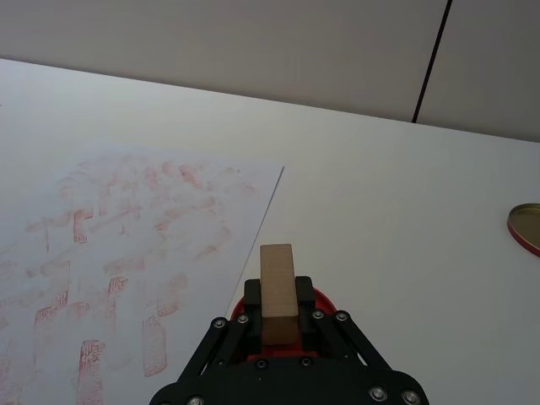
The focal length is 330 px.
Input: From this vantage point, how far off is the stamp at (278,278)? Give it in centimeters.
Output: The stamp at (278,278) sits about 16.3 centimeters away.
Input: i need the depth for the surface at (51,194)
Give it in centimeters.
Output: 28.7 centimeters or so.
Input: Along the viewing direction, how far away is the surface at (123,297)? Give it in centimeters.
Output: Close to 20.8 centimeters.
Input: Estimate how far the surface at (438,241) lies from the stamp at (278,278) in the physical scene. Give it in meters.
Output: 0.152 meters
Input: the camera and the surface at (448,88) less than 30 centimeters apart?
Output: No.
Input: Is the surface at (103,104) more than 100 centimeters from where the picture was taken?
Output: No.
